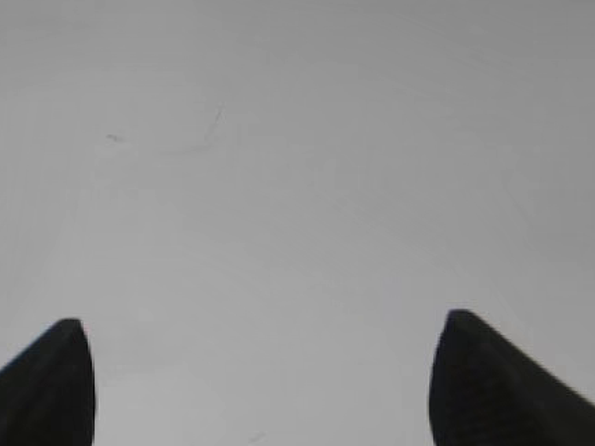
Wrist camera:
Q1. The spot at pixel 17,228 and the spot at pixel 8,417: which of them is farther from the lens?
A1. the spot at pixel 17,228

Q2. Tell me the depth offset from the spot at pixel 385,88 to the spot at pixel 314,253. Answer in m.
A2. approximately -0.087 m

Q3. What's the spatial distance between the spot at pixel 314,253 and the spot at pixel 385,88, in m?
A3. approximately 0.150 m

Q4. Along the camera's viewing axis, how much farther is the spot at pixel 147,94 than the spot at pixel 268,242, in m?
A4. approximately 0.078 m

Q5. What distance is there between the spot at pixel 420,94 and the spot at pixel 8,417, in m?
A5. approximately 0.421 m

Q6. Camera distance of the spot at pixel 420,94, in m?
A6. approximately 0.470 m

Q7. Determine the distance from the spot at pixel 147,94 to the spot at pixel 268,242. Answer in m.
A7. approximately 0.155 m

